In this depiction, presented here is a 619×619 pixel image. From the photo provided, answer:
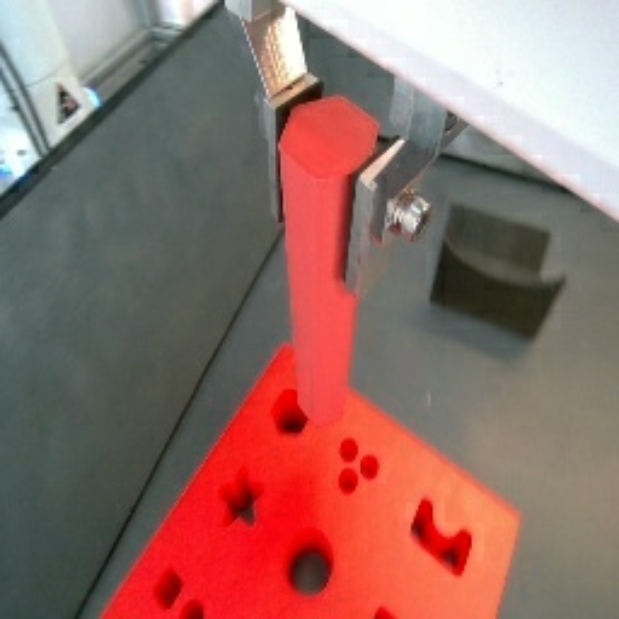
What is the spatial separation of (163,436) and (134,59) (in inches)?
31.05

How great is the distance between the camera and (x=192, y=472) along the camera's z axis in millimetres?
371

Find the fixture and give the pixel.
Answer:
[496, 269]

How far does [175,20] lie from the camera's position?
92.7 cm

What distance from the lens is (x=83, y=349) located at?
0.342m

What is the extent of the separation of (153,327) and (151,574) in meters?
0.177

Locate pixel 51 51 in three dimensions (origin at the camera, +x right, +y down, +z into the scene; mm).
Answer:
(-318, -249, 477)

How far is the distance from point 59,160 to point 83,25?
63.9cm

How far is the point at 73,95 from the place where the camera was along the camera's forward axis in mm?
507

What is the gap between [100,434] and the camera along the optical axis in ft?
1.123

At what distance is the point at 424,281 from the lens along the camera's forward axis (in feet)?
1.560

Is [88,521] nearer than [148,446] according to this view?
Yes

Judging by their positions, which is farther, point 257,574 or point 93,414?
point 93,414

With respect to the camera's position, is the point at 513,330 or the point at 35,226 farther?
the point at 513,330

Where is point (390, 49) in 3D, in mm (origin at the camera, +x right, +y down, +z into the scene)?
(20, -45, 85)

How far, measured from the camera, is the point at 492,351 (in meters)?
0.421

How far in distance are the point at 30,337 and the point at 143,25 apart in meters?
0.847

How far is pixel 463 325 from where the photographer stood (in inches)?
17.34
